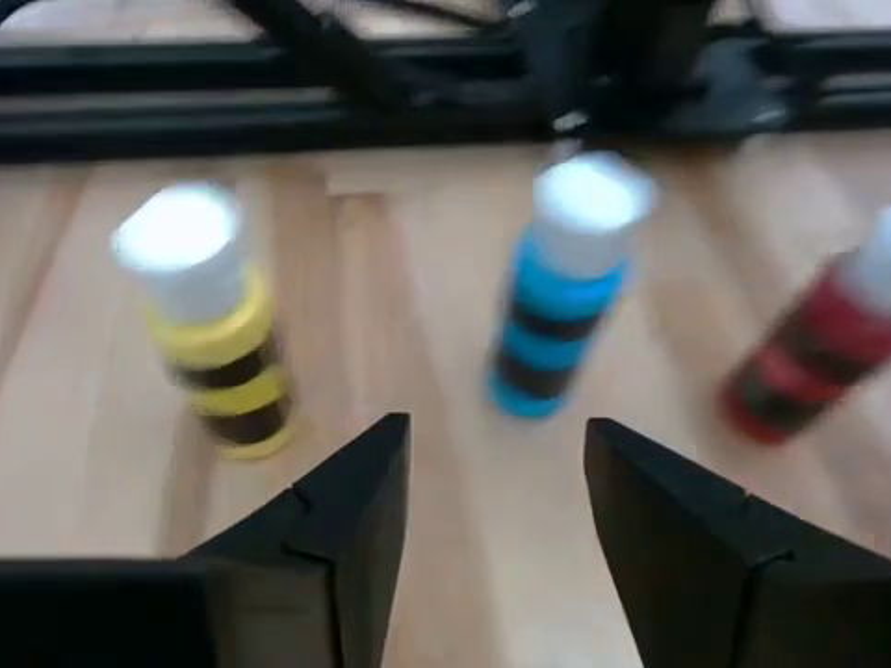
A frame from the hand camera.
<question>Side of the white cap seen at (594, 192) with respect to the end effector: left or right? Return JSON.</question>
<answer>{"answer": "right"}</answer>
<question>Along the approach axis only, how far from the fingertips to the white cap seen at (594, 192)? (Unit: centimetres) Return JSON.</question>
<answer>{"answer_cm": 6.1}</answer>
